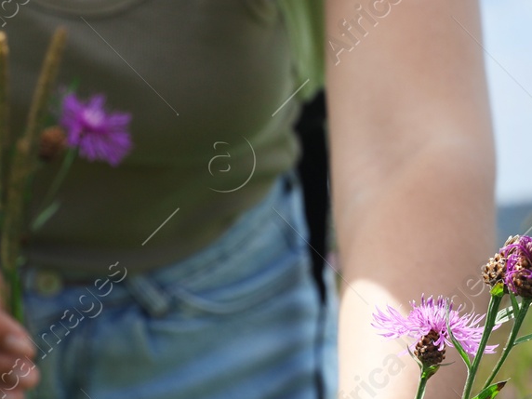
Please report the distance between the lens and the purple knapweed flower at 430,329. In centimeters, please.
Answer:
55.7 cm
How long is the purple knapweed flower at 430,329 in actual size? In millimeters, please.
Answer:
52 mm
